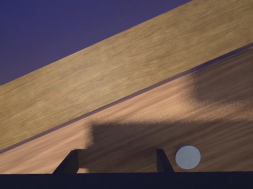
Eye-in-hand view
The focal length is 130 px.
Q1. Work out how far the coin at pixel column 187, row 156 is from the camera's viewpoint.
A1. 97 mm

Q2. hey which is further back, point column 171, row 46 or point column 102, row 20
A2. Point column 171, row 46

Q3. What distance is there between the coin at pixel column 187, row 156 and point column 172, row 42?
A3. 958 mm

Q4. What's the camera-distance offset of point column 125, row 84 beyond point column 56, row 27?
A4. 387 mm

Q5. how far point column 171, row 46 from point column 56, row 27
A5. 712 mm

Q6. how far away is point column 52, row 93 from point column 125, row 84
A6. 528 mm

